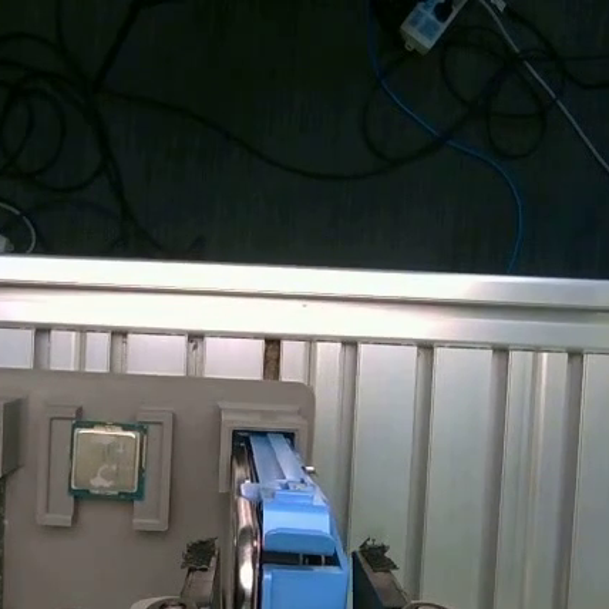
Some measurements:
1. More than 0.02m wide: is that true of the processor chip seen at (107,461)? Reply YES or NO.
YES.
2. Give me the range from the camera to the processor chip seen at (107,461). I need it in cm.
27.2cm.
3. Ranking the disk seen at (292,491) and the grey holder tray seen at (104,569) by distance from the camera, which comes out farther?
The grey holder tray.
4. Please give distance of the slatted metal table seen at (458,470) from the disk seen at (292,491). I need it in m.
0.178m.
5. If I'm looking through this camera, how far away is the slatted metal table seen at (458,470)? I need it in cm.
29.4cm.
